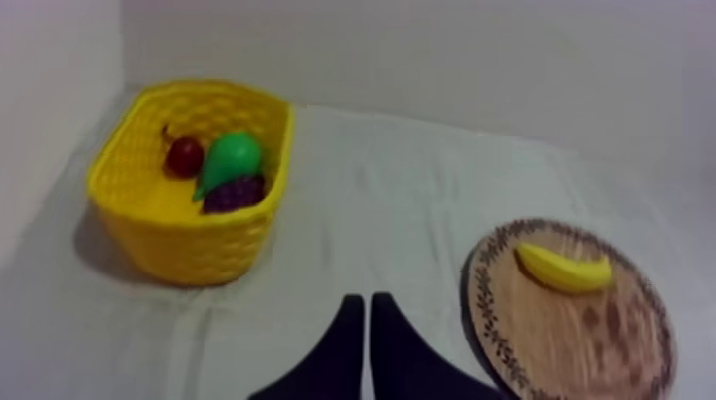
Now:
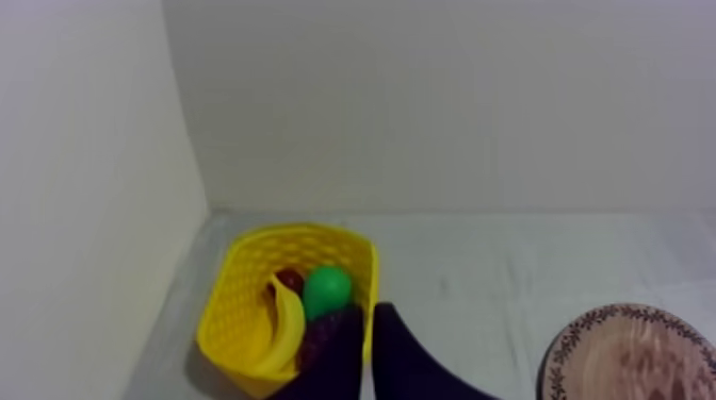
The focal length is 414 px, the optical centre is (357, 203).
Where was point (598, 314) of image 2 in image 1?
[526, 224]
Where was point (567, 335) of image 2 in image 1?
[494, 238]
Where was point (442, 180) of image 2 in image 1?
[369, 76]
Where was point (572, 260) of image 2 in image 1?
[499, 172]
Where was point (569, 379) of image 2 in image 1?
[496, 282]
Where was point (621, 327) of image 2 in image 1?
[551, 241]
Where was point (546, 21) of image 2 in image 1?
out of view
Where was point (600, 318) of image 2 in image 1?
[528, 229]
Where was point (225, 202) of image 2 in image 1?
[140, 84]
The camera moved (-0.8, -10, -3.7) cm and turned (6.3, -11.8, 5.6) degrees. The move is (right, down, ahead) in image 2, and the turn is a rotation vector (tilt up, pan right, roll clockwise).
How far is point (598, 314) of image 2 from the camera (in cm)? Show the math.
Same point in image 1: (526, 224)
Lens distortion: too large to triangulate
Depth ~ 49.0 cm
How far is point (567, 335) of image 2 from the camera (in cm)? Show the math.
Same point in image 1: (494, 238)
Lens distortion: too large to triangulate
Depth ~ 46.7 cm
